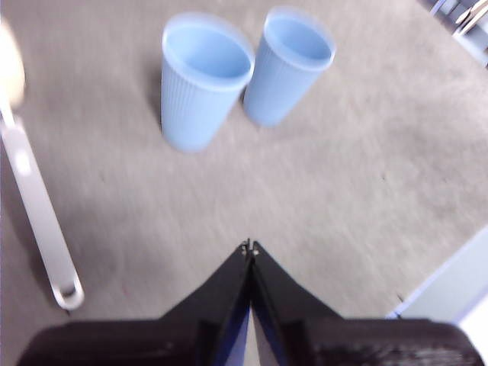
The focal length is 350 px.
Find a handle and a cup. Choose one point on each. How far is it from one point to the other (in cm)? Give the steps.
Handle: at (55, 253), depth: about 27.4 cm
Cup: at (207, 55), depth: about 34.2 cm
Difference in the image plane: about 21.3 cm
Depth difference = 34.2 - 27.4 = 6.8 cm
Distance = sqrt(difference in the image plane^2 + depth difference^2) = sqrt(21.3^2 + 6.8^2) = 22.4 cm
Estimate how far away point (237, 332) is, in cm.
10.0
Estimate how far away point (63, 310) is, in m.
0.258
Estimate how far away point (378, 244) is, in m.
0.393
